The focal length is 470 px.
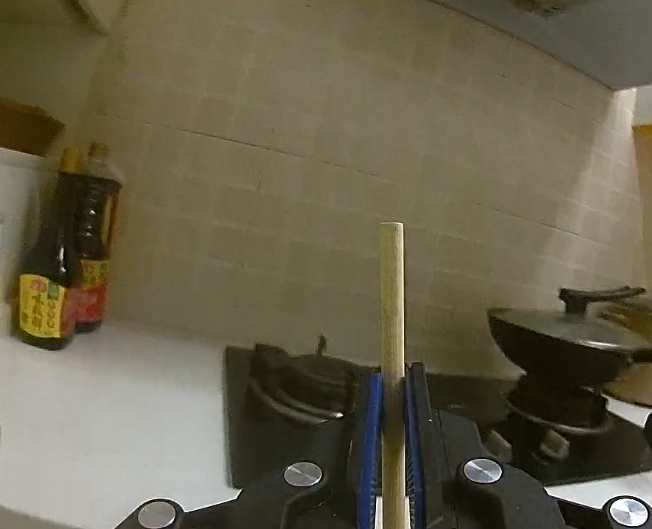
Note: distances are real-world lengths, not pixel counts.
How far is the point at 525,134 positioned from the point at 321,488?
104.2 centimetres

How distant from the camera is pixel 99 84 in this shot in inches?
30.24

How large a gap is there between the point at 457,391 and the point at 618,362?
290mm

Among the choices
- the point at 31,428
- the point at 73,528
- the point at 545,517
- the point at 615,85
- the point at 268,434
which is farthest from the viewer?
the point at 615,85

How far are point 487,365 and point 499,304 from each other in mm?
144

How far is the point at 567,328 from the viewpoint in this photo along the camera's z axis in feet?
2.20

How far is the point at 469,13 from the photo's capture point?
88.8 cm

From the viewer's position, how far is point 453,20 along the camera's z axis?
0.89 m

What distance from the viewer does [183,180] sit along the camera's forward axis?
830 millimetres

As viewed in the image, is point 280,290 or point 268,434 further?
point 280,290

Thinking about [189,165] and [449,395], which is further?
[189,165]

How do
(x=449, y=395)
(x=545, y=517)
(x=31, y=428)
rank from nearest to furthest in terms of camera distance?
(x=545, y=517)
(x=31, y=428)
(x=449, y=395)

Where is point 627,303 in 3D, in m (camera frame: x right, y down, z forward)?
(0.687, 0.091, 0.917)

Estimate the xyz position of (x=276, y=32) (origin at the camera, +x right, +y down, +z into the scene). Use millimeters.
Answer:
(-107, -445, 826)

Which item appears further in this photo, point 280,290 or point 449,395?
point 280,290

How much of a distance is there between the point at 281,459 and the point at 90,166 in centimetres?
52.5

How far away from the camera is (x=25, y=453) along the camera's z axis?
332mm

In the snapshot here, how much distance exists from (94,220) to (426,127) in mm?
649

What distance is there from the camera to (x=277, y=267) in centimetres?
88.6

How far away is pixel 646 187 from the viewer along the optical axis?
106.2 cm

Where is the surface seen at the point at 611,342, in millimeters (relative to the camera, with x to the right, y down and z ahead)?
(428, 120, 609)

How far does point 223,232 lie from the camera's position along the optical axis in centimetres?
85.7

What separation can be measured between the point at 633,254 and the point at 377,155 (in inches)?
30.33
